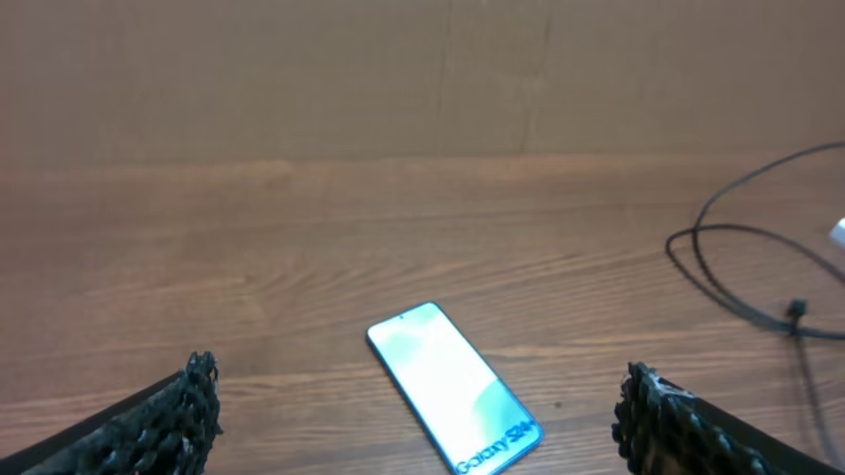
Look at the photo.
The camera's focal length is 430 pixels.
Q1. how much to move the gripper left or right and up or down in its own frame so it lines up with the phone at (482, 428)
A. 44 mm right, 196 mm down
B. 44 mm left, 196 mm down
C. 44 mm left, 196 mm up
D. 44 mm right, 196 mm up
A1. A. 44 mm right, 196 mm down

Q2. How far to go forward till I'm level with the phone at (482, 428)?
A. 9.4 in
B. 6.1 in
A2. B. 6.1 in

